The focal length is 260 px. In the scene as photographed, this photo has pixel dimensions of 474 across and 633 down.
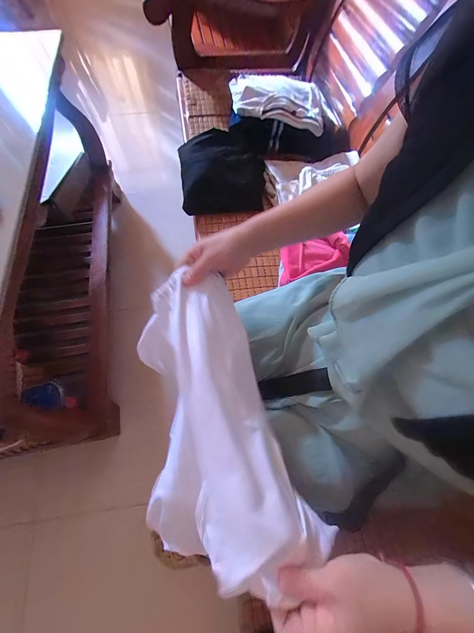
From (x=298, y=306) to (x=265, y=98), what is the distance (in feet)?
2.21

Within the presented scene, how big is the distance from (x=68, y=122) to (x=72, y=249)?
41.5 centimetres

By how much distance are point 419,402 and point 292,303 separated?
0.28m

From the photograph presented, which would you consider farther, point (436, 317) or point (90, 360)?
point (90, 360)

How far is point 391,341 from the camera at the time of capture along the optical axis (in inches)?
6.79

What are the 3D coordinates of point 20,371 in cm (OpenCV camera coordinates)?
(-50.8, 12.9, 61.2)

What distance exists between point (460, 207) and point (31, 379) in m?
0.85

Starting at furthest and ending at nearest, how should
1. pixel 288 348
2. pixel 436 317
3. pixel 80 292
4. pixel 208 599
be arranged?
1. pixel 208 599
2. pixel 80 292
3. pixel 288 348
4. pixel 436 317

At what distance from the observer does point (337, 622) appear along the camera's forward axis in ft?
0.72

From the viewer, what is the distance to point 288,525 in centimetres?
25.1

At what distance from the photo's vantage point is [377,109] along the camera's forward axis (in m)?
0.70

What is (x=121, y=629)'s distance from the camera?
87.8 centimetres

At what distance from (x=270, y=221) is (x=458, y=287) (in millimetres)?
269

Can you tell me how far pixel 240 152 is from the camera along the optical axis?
72.8 centimetres

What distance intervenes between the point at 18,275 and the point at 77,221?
282 millimetres

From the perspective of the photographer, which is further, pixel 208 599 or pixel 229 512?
pixel 208 599

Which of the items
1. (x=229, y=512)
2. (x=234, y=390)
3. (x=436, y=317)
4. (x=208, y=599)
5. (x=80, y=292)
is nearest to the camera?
(x=436, y=317)

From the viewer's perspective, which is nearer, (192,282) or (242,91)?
(192,282)

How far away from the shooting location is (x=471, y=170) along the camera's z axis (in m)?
0.15

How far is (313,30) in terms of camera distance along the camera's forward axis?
0.87m

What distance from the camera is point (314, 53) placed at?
90.7cm

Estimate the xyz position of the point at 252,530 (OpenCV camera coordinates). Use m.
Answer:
(0.014, 0.200, 0.244)

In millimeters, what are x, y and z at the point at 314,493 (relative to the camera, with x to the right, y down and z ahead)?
(104, 238, 350)
